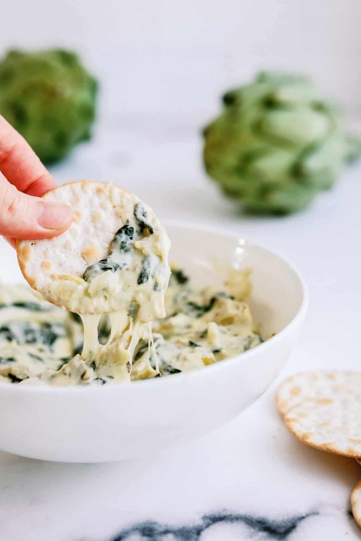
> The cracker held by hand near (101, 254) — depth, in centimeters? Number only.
38.7
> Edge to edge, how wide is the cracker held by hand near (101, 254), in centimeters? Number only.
6.2
